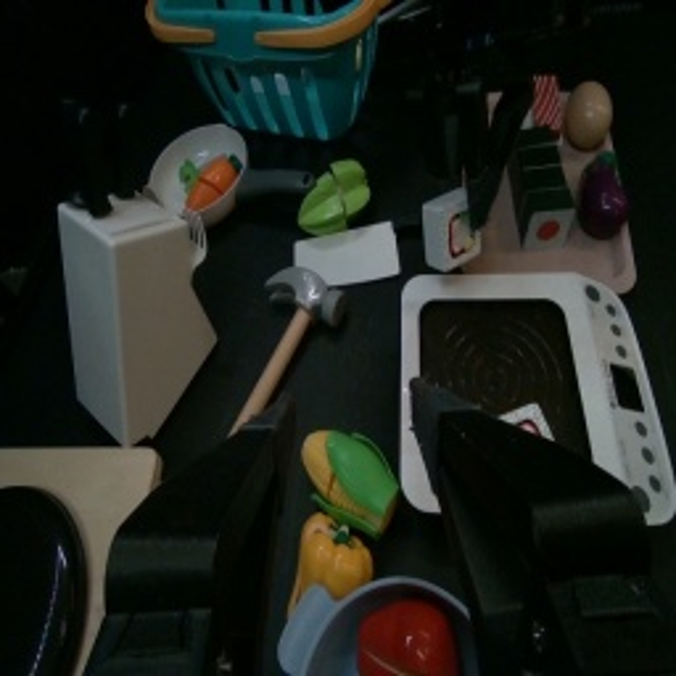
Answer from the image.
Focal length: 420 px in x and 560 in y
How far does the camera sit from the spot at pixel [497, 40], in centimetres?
25.1 cm, roughly.
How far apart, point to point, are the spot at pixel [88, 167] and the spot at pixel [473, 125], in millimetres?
268 mm
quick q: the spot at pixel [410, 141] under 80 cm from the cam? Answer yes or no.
yes
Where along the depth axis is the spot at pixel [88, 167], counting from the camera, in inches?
It's 11.3 in away.
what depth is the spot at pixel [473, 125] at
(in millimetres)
The camera is 280 mm from the spot at pixel [473, 125].
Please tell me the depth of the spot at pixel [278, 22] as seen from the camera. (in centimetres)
Its depth is about 36.5 cm.
